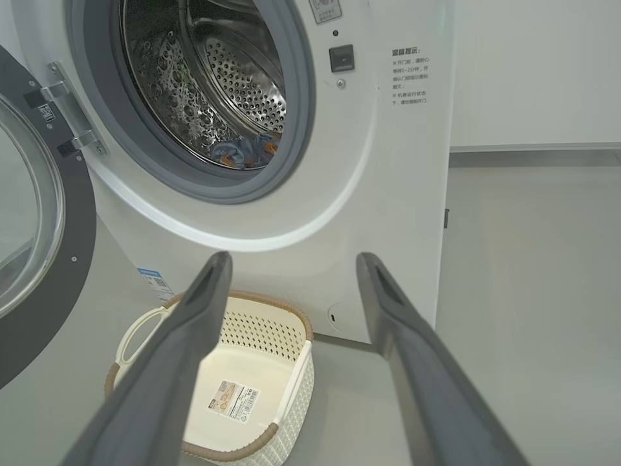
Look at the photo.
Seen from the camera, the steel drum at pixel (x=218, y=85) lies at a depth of 68 centimetres.
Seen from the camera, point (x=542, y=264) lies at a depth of 62 centimetres.
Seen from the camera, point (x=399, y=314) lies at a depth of 9 centimetres.
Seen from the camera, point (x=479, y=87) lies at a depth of 88 centimetres.
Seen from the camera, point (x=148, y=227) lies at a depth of 53 centimetres.
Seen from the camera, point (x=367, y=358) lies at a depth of 52 centimetres.
